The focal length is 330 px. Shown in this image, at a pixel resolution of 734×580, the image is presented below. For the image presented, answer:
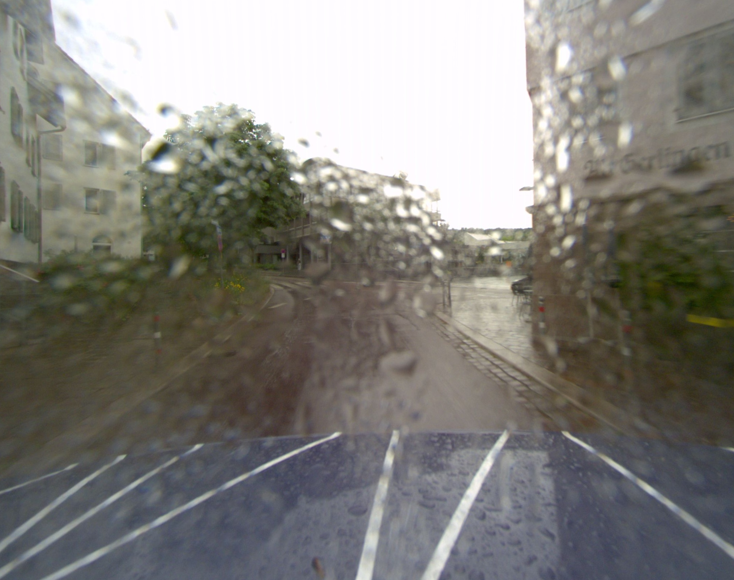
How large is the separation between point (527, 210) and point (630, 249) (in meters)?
1.85

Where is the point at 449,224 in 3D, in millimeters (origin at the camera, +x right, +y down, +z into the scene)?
(8897, -7015, 33935)

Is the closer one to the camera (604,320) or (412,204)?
(604,320)

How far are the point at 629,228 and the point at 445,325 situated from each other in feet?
15.5

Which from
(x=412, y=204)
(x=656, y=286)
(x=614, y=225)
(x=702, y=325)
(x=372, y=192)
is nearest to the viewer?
(x=702, y=325)

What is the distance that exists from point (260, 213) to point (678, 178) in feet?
49.0

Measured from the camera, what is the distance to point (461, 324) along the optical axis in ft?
27.7

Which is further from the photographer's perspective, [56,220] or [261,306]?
[56,220]

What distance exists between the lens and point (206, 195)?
13.9 metres

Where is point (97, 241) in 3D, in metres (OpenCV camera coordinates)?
(-17.41, -3.21, 23.02)

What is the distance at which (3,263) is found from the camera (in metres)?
9.30

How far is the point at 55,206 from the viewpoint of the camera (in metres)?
21.6

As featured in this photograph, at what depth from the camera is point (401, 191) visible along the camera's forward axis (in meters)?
49.0

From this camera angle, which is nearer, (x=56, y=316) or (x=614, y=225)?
(x=614, y=225)

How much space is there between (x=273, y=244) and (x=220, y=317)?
2015 inches

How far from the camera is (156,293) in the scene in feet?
55.2

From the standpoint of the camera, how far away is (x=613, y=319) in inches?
215

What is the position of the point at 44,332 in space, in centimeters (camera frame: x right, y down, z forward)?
(-685, 87, 784)

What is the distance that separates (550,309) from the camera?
6.14m

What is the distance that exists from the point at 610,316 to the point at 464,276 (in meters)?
36.3

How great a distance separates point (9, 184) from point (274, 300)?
9.28 meters

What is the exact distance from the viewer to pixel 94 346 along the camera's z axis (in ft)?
27.0

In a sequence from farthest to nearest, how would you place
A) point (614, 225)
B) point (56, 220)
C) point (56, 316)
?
1. point (56, 220)
2. point (56, 316)
3. point (614, 225)
